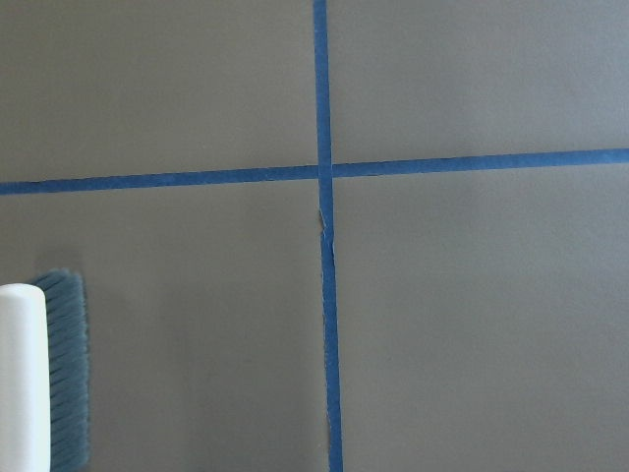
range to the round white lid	no round white lid in view
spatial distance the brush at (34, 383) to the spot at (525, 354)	33cm
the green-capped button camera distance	not in the image
